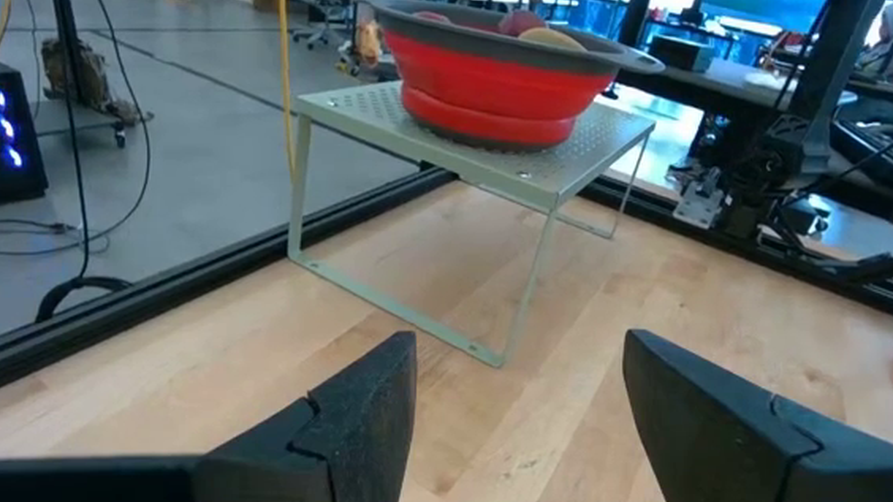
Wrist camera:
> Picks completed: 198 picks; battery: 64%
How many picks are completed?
198 picks
> Is the arm lined up on the perforated pale-green metal stand at 518,168, give or take 4 cm?
yes
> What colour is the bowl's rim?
The bowl's rim is grey.
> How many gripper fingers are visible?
Two.
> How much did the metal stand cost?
Can't tell from the photo.
